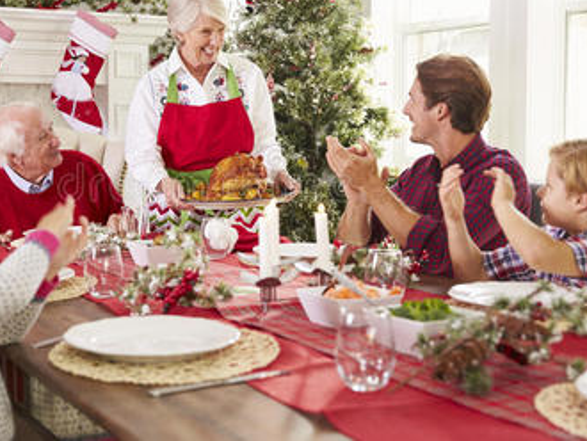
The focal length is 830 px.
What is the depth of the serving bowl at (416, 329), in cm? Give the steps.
Endpoints: (391, 328), (483, 313)
Actual size ≈ 14.2 cm
Apparent size = sqrt((483 - 391)^2 + (328 - 313)^2) = 93 px
Distance from the camera = focal length * actual size / apparent size = 830 * 14.2 / 93 = 126.7 cm
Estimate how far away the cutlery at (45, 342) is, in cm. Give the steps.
Endpoints: (32, 347), (62, 338)
Actual size ≈ 5.3 cm
Apparent size = sqrt((62 - 32)^2 + (347 - 338)^2) = 31 px
Distance from the camera = focal length * actual size / apparent size = 830 * 5.3 / 31 = 141.9 cm
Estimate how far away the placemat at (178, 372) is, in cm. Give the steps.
Endpoints: (56, 368), (280, 352)
Actual size ≈ 33.5 cm
Apparent size = sqrt((280 - 56)^2 + (368 - 352)^2) = 225 px
Distance from the camera = focal length * actual size / apparent size = 830 * 33.5 / 225 = 123.6 cm
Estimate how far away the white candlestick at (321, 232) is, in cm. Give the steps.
Endpoints: (320, 203), (324, 268)
Actual size ≈ 13.5 cm
Apparent size = sqrt((324 - 320)^2 + (268 - 203)^2) = 65 px
Distance from the camera = focal length * actual size / apparent size = 830 * 13.5 / 65 = 172.4 cm
